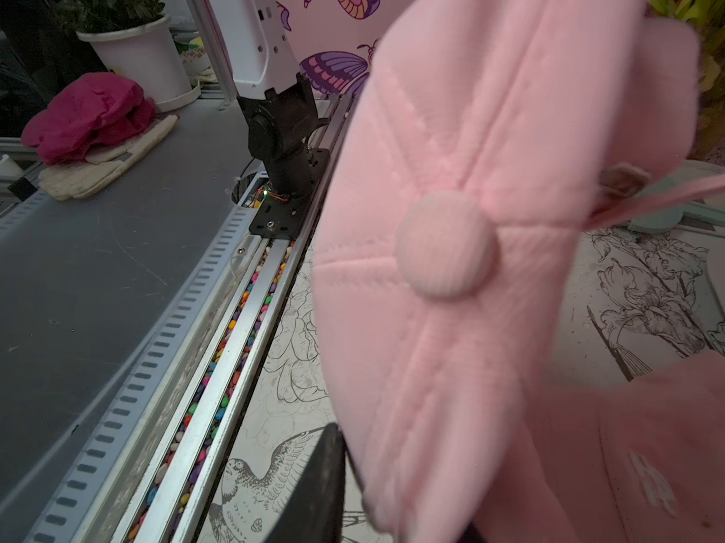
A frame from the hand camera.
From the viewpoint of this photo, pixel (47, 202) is 530 mm away.
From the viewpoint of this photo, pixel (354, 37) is 595 mm away.
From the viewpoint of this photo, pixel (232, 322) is 360 mm away.
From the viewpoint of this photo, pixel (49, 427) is 304 mm away.
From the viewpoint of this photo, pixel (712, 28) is 335 mm away.
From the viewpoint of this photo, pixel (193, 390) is 314 mm away.
